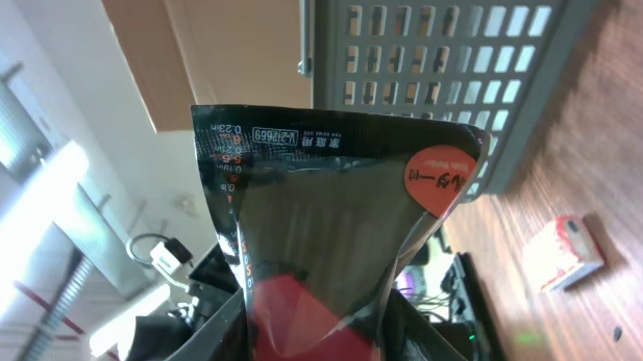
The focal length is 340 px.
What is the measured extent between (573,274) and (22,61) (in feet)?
9.714

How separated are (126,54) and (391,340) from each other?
95.9 cm

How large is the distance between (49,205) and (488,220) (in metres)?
2.222

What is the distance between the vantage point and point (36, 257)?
2.131 m

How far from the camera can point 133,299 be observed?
282.4 cm

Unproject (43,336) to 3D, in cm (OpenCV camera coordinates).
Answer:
(-177.3, 99.7, 212.5)

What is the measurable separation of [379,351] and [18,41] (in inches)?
118.19

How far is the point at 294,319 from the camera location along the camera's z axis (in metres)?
0.077

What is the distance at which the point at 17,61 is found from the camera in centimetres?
210.7

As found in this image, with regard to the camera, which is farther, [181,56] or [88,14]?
[88,14]

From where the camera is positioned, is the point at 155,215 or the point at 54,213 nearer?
the point at 54,213

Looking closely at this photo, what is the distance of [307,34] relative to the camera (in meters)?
0.305

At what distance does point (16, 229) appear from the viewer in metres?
1.633

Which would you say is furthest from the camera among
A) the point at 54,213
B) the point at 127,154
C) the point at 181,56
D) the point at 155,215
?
the point at 155,215

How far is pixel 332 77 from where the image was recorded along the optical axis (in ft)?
1.127

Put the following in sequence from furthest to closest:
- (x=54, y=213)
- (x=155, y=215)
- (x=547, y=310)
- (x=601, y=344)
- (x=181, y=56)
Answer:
1. (x=155, y=215)
2. (x=54, y=213)
3. (x=181, y=56)
4. (x=547, y=310)
5. (x=601, y=344)

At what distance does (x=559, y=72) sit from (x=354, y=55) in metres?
0.230

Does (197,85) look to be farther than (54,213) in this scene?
No

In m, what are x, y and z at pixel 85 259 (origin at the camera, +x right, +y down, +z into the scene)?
(-1.711, 0.576, 2.424)

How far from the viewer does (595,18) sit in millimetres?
322

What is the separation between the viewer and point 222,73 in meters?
0.856

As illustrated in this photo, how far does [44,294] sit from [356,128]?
9.286ft

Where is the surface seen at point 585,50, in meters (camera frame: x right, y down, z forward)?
(0.263, -0.130, 0.334)
